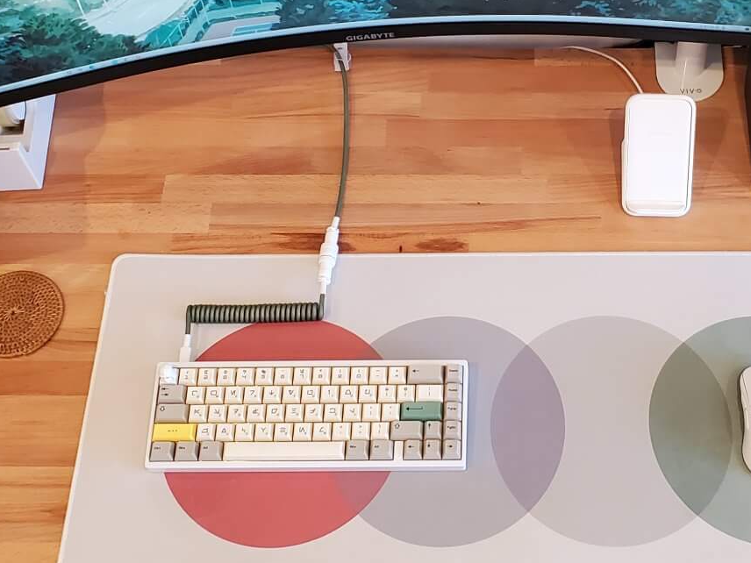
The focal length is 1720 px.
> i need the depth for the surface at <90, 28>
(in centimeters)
I'd estimate 153.8 cm.
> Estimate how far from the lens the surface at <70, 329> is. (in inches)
62.5 in from the camera.
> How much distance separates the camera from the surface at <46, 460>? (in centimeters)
The depth is 151.9 cm.
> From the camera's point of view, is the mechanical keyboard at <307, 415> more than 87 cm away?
yes
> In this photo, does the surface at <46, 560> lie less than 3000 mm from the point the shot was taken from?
yes
